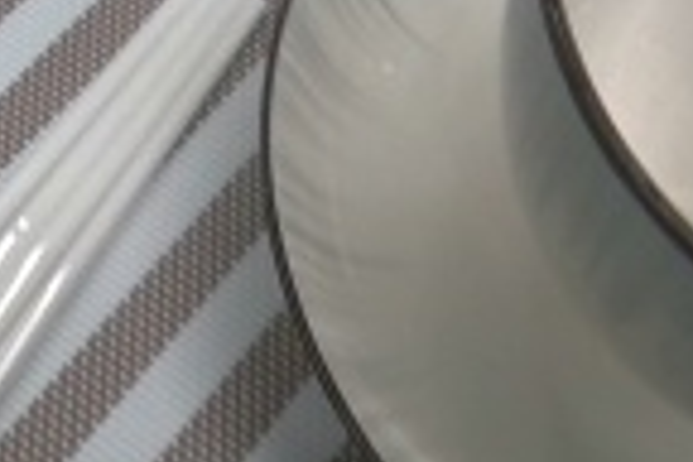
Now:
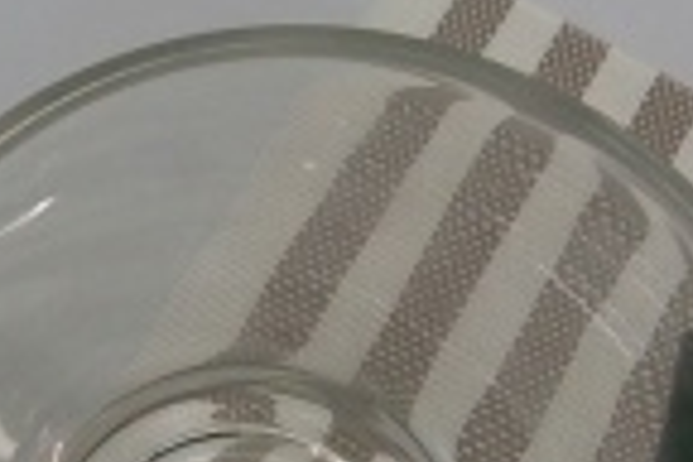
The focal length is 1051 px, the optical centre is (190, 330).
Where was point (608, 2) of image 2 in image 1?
out of view
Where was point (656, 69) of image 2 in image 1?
out of view
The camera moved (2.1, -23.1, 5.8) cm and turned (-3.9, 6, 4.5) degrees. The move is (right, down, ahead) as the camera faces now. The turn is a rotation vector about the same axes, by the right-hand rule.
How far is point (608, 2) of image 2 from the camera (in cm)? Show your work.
In image 1: out of view, so can't triangulate
Depth by eye ≈ 22.6 cm
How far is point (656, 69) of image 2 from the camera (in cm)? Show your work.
In image 1: out of view, so can't triangulate
Depth by eye ≈ 22.2 cm
